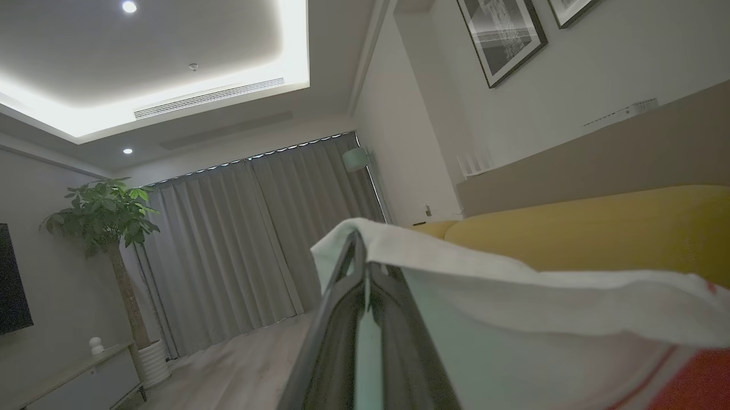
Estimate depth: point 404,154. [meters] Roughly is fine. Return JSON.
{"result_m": 2.49}
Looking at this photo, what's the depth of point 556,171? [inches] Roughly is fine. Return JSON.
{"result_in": 44}
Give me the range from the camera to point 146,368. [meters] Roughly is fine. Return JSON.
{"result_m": 2.34}
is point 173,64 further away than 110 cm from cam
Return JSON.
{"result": true}
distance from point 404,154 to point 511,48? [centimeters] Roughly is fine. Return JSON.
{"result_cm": 120}
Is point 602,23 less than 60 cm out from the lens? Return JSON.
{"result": false}
